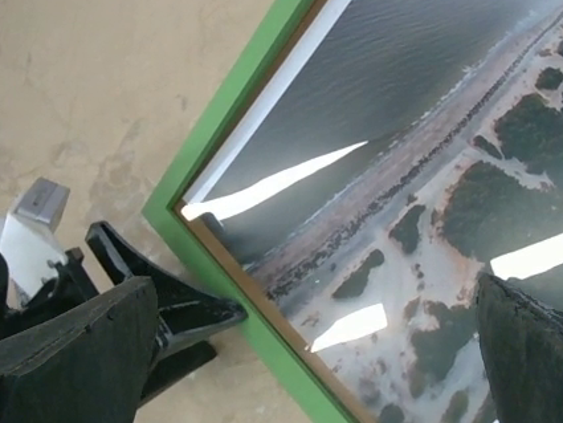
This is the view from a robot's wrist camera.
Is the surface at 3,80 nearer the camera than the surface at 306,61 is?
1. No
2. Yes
1
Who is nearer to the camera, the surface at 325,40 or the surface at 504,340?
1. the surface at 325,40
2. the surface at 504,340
2
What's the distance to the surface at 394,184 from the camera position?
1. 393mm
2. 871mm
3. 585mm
1
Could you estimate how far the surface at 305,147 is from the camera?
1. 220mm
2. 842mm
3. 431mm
3
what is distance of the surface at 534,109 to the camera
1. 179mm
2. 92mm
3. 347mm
3
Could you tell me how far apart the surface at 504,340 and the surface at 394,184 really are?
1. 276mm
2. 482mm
1
